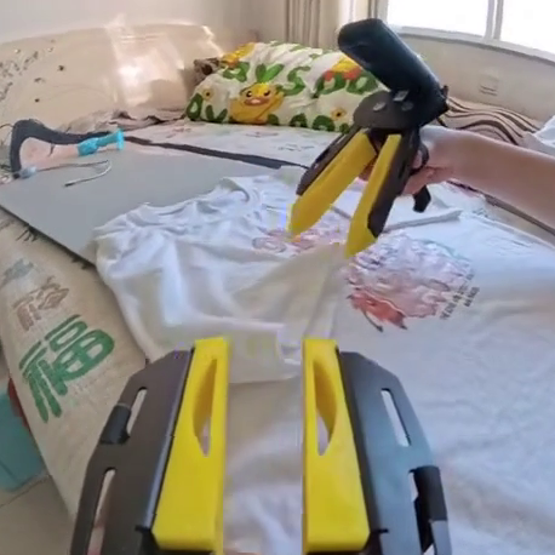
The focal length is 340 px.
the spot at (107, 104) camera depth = 1862mm
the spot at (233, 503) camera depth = 172mm
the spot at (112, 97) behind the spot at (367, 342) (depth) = 1587mm
